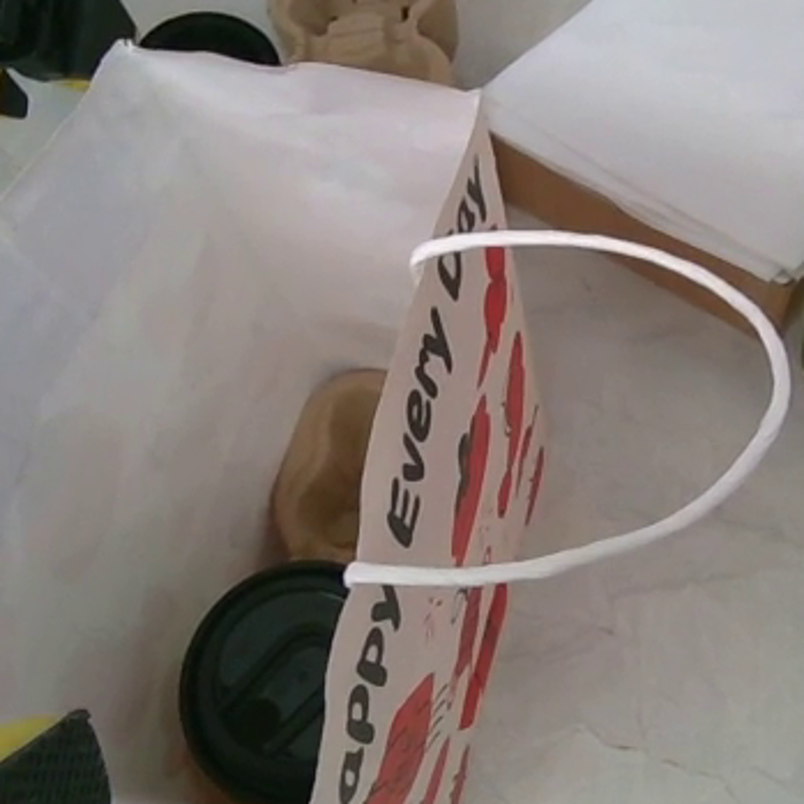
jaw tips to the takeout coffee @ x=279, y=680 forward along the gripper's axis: 17.9 cm
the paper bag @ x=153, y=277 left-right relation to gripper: left
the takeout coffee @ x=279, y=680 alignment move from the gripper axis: left 9.3 cm, then down 15.4 cm
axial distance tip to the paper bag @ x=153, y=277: 23.0 cm
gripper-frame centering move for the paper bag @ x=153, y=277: left 13.3 cm, then down 2.1 cm
